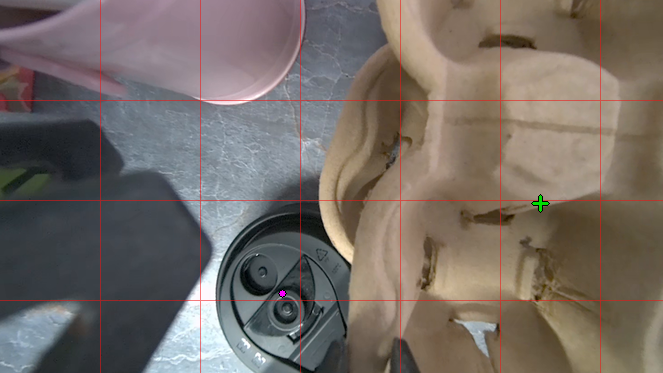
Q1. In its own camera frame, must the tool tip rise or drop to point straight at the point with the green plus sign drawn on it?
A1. Go up.

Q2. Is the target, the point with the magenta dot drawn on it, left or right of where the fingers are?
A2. Easy: left.

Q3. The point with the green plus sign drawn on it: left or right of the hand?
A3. Pretty sure it's right.

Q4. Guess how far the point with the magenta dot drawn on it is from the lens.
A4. The camera is 14.7 cm from the point with the magenta dot drawn on it.

